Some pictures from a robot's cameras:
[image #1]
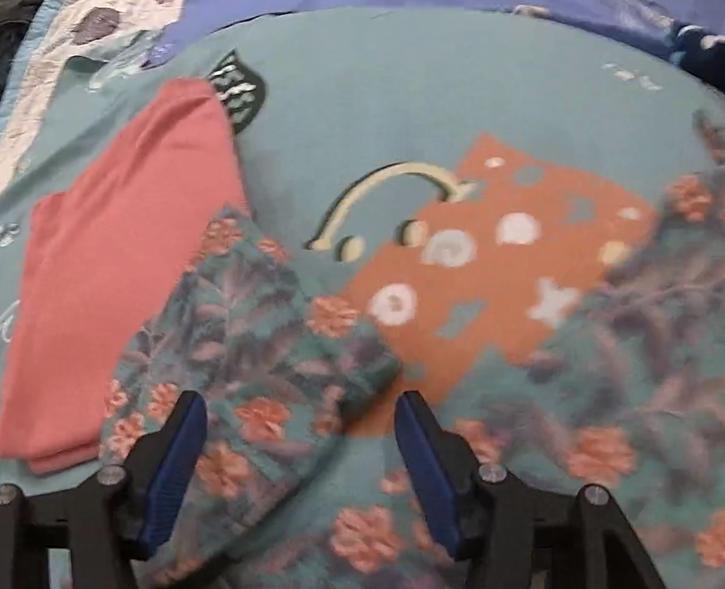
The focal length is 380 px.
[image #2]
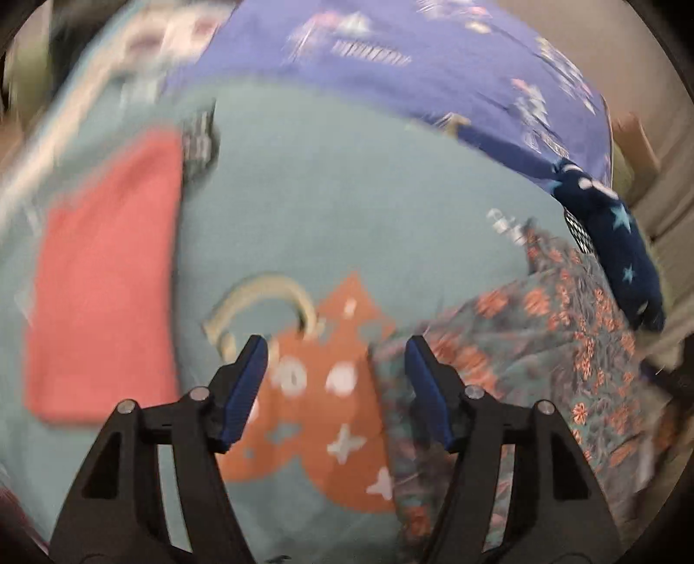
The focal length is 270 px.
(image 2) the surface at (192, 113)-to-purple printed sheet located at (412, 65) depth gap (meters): 0.18
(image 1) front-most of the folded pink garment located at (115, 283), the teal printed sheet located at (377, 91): folded pink garment
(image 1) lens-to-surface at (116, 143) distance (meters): 0.25
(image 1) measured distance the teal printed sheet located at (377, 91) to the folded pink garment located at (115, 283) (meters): 0.20
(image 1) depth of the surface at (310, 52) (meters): 0.27
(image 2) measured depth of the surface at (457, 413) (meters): 0.07
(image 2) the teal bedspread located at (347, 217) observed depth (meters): 0.19
